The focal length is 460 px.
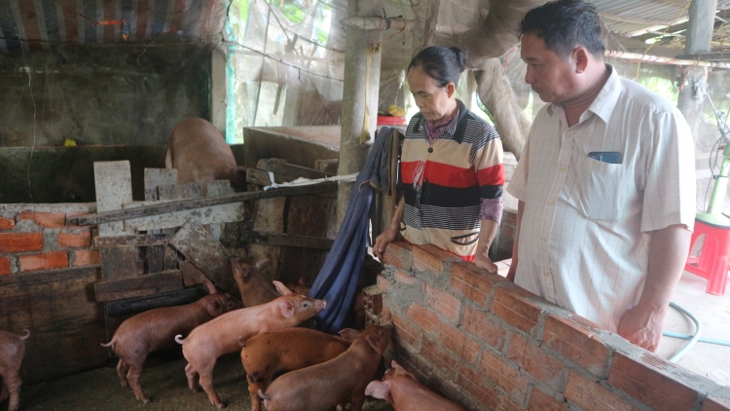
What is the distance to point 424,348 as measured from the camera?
9.09ft

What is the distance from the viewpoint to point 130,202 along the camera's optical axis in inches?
144

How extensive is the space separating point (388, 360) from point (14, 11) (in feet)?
18.9

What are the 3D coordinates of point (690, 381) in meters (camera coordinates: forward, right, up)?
(1.53, 1.09, -0.59)

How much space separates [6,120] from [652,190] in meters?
8.18

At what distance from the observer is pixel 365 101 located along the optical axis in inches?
139

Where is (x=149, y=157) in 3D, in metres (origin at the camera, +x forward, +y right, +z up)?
(6.46, -3.04, 0.68)

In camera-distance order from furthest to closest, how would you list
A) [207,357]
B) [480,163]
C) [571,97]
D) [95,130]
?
[95,130], [207,357], [480,163], [571,97]

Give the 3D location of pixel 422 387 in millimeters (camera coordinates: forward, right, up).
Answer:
(2525, 319, -1000)

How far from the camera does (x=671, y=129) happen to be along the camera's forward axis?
1.65m

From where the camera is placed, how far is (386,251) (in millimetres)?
2994

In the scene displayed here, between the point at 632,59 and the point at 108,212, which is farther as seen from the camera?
the point at 632,59

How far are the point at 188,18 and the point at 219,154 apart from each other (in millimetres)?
2507

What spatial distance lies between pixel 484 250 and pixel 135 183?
5542mm

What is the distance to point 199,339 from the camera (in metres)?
3.20

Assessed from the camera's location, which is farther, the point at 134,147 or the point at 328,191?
the point at 134,147

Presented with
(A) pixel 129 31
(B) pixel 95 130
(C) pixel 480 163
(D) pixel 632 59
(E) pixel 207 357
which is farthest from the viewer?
(B) pixel 95 130

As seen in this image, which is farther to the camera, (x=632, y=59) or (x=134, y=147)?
(x=134, y=147)

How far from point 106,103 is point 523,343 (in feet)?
24.9

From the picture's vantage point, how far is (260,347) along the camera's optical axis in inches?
114

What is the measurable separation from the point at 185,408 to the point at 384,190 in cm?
210

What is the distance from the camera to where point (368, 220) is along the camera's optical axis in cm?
348

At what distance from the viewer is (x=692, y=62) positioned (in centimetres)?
546
